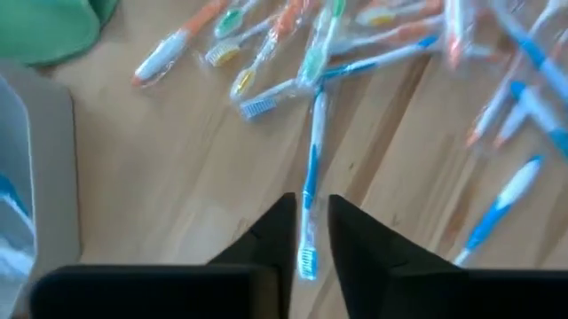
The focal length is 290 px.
> Judging by the image, which way, down or up, should the blue-and-white toothbrush at (306, 249) go to reach the green-bristled toothbrush at (328, 25)?
up
> With the gripper not moving, is it right or left that the green-bristled toothbrush at (328, 25) must go in the image to align with it?
left
